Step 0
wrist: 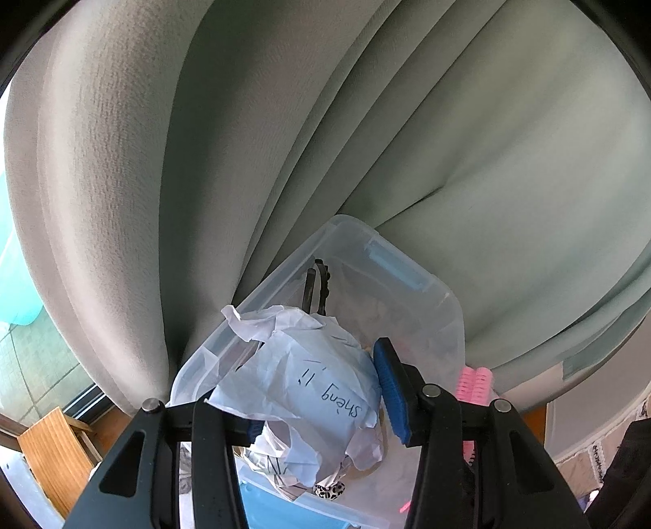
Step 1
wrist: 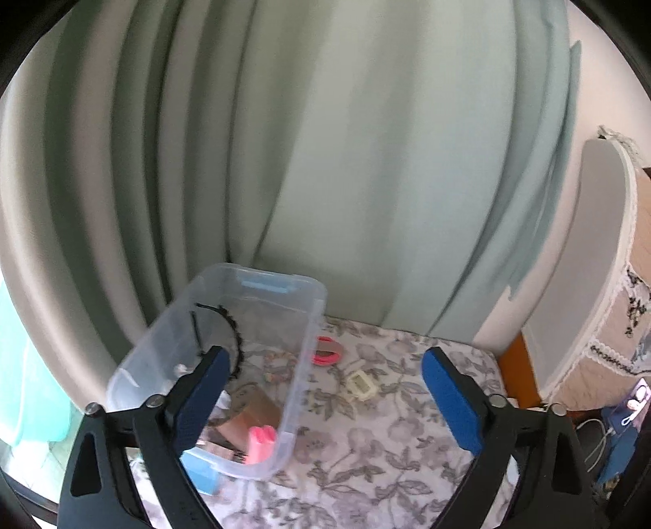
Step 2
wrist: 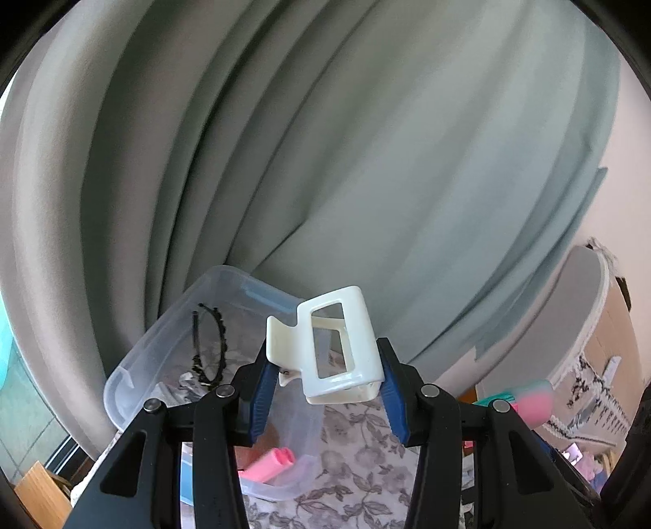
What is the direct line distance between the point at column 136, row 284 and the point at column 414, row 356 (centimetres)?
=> Straight line: 54.1 centimetres.
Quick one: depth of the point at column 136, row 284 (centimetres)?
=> 21.8 centimetres from the camera.
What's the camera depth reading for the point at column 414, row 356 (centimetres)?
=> Maybe 52.4 centimetres.
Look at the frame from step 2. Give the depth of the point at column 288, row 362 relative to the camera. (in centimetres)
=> 10.0 centimetres or so.
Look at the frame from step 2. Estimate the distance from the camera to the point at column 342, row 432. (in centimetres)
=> I'd estimate 40.2 centimetres.
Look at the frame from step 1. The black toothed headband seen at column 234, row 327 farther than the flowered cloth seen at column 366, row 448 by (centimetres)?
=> 12.5 centimetres.
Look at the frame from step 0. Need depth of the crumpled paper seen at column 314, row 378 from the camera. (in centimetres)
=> Approximately 8.6 centimetres.
